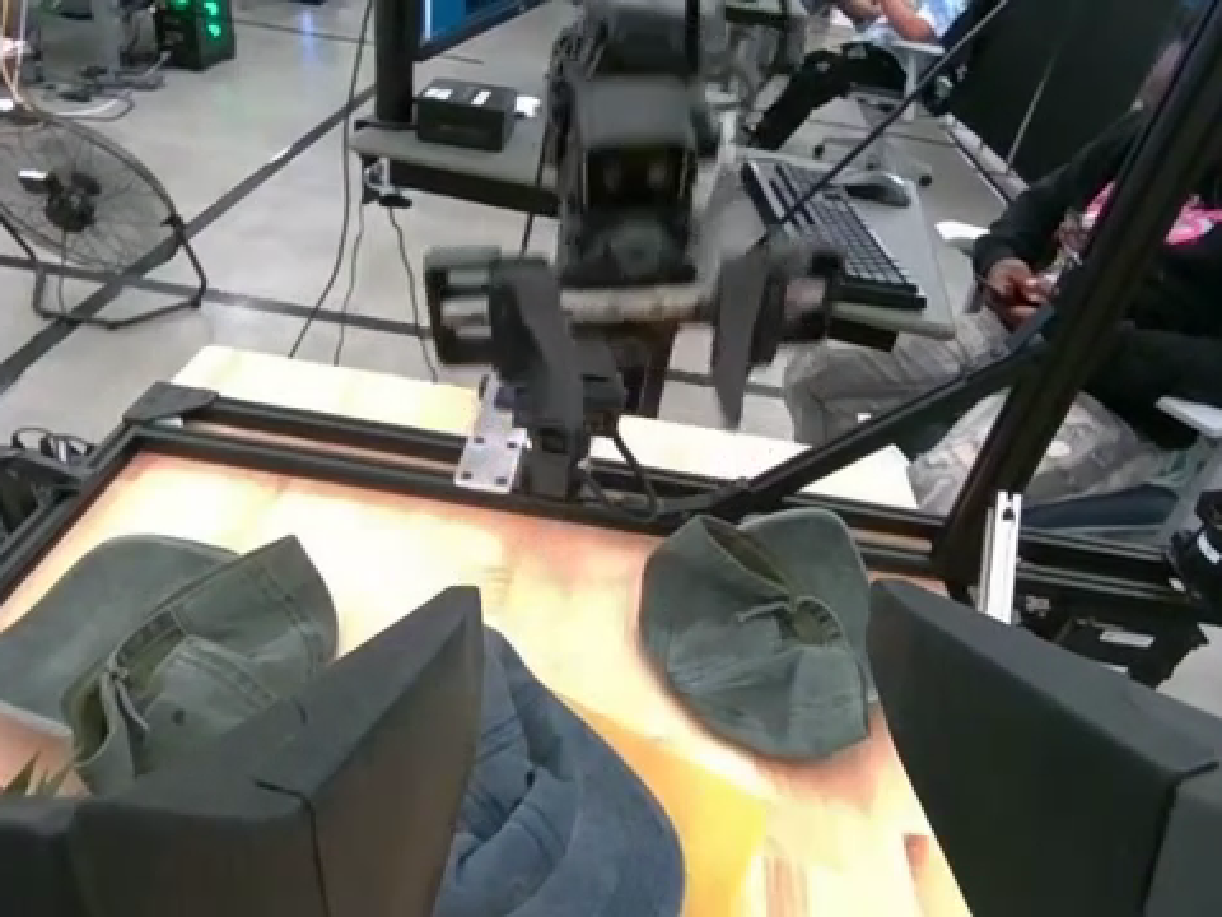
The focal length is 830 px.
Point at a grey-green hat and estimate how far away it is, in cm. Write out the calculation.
Pixel: (754, 587)
Endpoints: (750, 520), (761, 751)
Apparent size = √((761 - 750)² + (751 - 520)²) = 231 px
True size ≈ 17.3 cm
Distance = focal length × true size / apparent size = 830 × 17.3 / 231 = 62.2 cm
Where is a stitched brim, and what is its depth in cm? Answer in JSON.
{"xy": [14, 673], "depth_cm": 50.5}
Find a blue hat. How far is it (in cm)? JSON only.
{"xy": [563, 852], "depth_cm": 40.7}
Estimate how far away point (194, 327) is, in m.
2.54
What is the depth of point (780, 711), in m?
0.58
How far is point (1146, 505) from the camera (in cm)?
139.0
